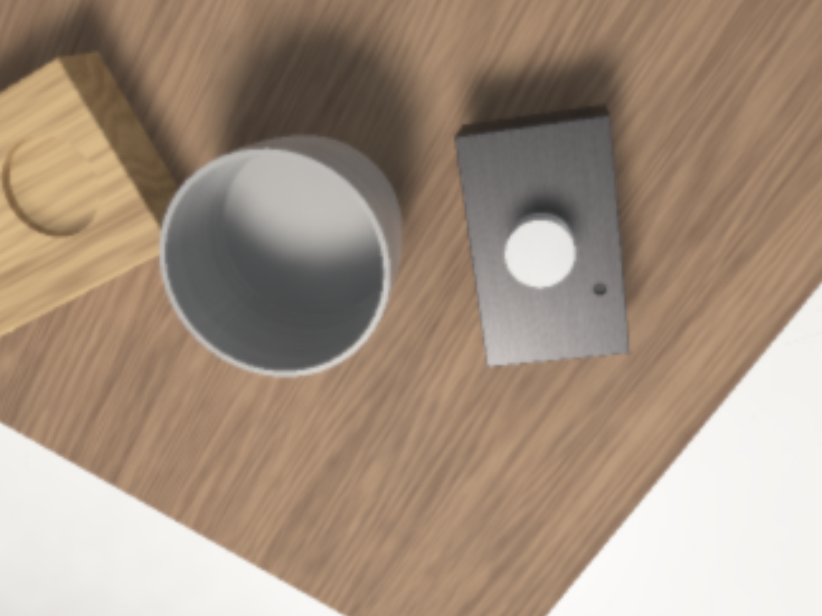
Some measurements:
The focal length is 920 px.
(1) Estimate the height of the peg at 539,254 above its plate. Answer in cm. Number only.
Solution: 1
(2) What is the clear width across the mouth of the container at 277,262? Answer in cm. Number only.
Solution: 7
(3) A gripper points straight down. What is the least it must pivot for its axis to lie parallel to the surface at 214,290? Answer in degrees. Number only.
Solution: 4
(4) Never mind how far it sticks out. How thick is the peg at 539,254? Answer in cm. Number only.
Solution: 2
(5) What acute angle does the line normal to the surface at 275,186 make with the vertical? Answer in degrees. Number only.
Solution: 0
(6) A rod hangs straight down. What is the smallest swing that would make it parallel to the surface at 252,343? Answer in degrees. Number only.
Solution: 2
